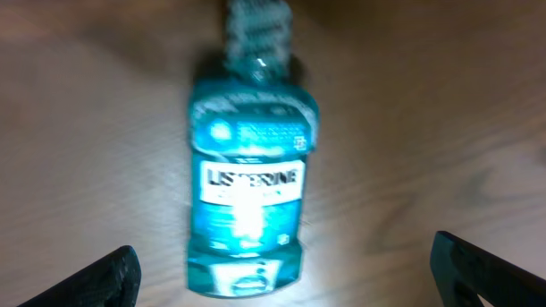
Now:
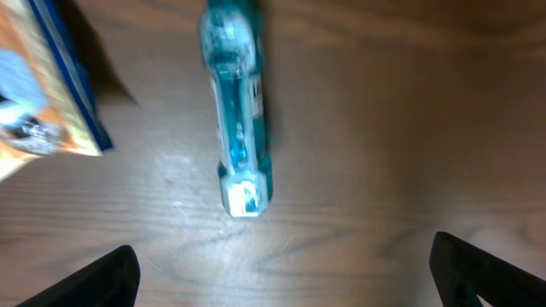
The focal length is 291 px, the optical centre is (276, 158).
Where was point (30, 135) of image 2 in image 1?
out of view
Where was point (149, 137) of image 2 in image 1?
out of view
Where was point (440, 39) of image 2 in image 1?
out of view
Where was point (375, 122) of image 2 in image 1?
hidden
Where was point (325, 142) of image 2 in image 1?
hidden
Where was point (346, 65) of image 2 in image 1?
[198, 38]
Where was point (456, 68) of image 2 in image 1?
out of view
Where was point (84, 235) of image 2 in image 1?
out of view
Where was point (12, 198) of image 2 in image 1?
out of view
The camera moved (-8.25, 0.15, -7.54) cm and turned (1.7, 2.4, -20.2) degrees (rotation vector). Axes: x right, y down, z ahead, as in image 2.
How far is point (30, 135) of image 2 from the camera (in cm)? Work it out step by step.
In image 1: out of view, so can't triangulate
Depth by eye: about 17.9 cm
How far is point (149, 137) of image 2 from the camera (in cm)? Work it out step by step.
In image 1: out of view, so can't triangulate
Depth by eye: about 24.0 cm
